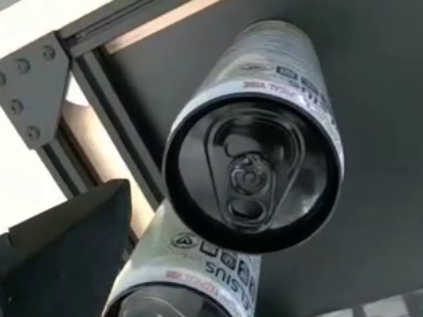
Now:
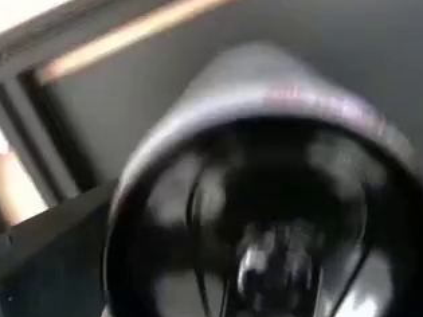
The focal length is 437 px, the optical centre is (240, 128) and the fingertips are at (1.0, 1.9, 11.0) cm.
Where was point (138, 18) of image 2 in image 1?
[183, 4]
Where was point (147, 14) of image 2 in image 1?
[189, 1]
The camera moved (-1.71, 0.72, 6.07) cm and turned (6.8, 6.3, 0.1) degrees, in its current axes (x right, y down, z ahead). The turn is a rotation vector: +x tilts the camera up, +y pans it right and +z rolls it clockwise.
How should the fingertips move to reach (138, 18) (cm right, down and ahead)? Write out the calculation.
Same point in image 1: (183, 4)
Lens distortion: small
With the camera's turn undone = (183, 4) rotated by (-6.8, -6.3, -0.1) degrees = (135, 57)
Parallax in y = 57 - 18 = 39 px
Pixels from centre = 57 - 128 = -71 px
Depth = (focal length * move down - pixels from centre * move ahead) / parallax = (437 * 0.72 - (-71) * 6.07) / 39 = (314.64 - (-430.97)) / 39 = 745.61 / 39 = 19.1 cm
Right of the camera = (x - centre x) * depth / focal length = (138 - 240) * 19.1 / 437 = -4.5 cm
Down from the camera = (y - centre y) * depth / focal length = (18 - 128) * 19.1 / 437 = -4.8 cm
Offset = (right, down, depth) - fingertips = (-4.5, -4.8, 19.1) - (1.0, 1.9, 11.0) = (-5.5, -6.7, 8.1) cm
Is that point where the fingertips would close? no
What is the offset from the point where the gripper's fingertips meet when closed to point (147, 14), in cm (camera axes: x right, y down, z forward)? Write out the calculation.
Same point in image 1: (189, 1)
Lens distortion: small
With the camera's turn undone = (189, 1) rotated by (-6.8, -6.3, -0.1) degrees = (141, 54)
Parallax in y = 54 - 14 = 40 px
Pixels from centre = 54 - 128 = -74 px
Depth = (focal length * move down - pixels from centre * move ahead) / parallax = (437 * 0.72 - (-74) * 6.07) / 40 = (314.64 - (-449.18)) / 40 = 763.82 / 40 = 19.1 cm
Right of the camera = (x - centre x) * depth / focal length = (147 - 240) * 19.1 / 437 = -4.1 cm
Down from the camera = (y - centre y) * depth / focal length = (14 - 128) * 19.1 / 437 = -5.0 cm
Offset = (right, down, depth) - fingertips = (-4.1, -5.0, 19.1) - (1.0, 1.9, 11.0) = (-5.1, -6.9, 8.1) cm
Is that point where the fingertips would close? no
